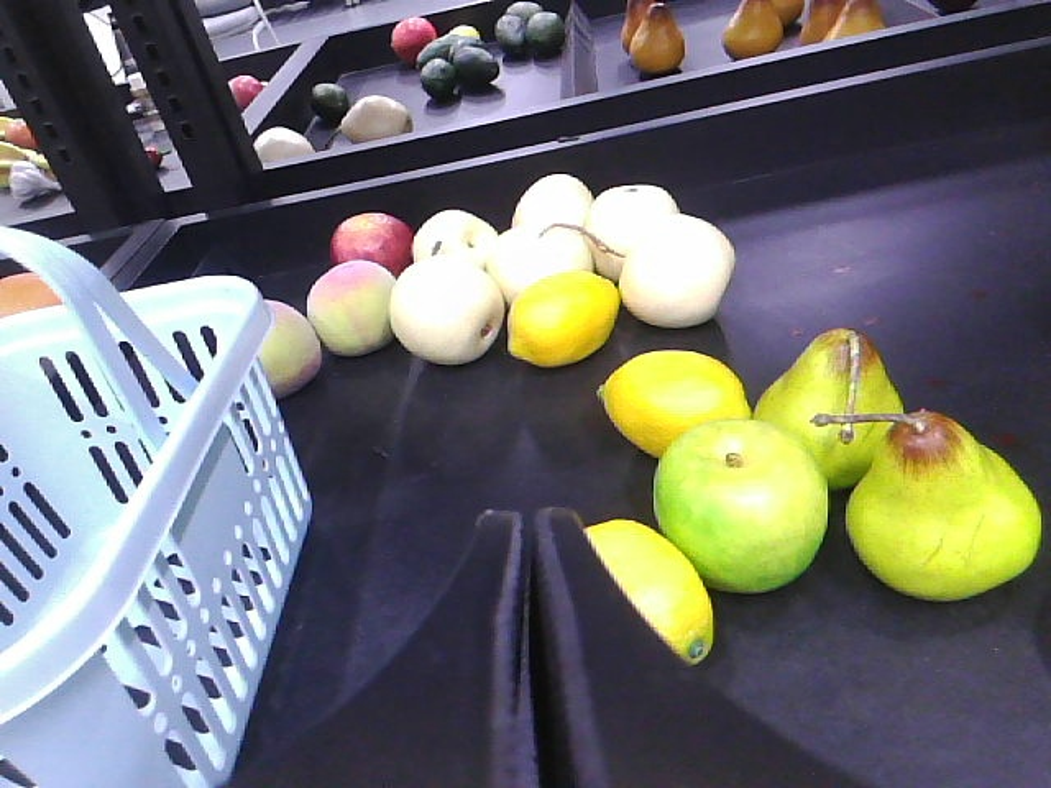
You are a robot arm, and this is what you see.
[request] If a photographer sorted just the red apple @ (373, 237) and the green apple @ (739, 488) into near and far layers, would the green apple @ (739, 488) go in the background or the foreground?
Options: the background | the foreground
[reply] the foreground
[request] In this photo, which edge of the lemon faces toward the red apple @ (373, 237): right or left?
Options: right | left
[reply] left
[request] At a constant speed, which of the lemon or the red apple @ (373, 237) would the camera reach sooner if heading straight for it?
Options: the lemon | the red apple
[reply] the lemon
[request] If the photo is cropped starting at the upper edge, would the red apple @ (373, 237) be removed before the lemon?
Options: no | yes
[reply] yes
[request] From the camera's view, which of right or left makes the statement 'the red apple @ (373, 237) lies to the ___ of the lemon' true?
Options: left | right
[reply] left
